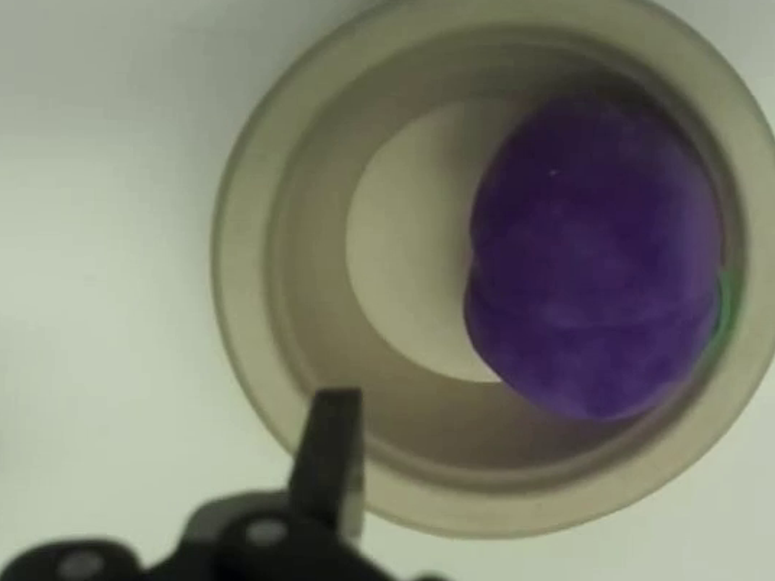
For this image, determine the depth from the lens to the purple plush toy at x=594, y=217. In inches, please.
10 inches.
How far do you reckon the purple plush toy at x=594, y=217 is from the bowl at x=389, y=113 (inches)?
3 inches.
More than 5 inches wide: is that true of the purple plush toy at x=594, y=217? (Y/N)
N.
